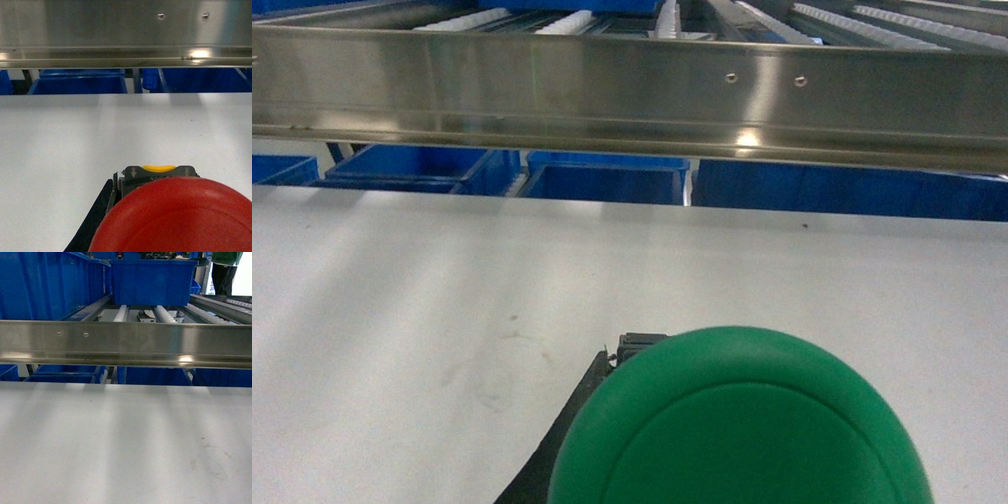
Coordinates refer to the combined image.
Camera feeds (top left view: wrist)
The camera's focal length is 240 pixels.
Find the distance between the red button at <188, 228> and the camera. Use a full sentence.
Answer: The estimated depth of the red button at <188, 228> from the camera is 6.2 centimetres.
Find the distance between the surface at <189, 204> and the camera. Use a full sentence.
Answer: The estimated depth of the surface at <189, 204> from the camera is 6.4 centimetres.
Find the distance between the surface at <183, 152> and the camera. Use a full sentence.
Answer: The estimated depth of the surface at <183, 152> from the camera is 36.2 centimetres.
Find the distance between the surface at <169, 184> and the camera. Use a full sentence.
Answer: The estimated depth of the surface at <169, 184> from the camera is 6.8 centimetres.
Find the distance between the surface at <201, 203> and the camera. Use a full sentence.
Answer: The estimated depth of the surface at <201, 203> from the camera is 6.4 centimetres.
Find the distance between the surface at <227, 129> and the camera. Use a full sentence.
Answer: The estimated depth of the surface at <227, 129> from the camera is 39.4 centimetres.
